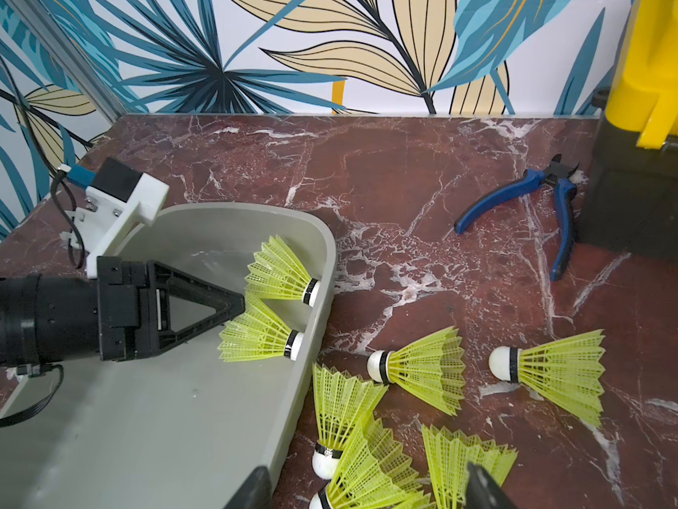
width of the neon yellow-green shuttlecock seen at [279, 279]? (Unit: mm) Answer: 57 mm
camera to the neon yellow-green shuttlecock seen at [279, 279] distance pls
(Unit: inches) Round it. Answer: 13 in
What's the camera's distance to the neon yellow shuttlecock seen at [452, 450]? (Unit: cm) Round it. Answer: 22 cm
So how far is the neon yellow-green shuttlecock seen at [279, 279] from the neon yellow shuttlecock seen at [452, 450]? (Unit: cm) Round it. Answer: 21 cm
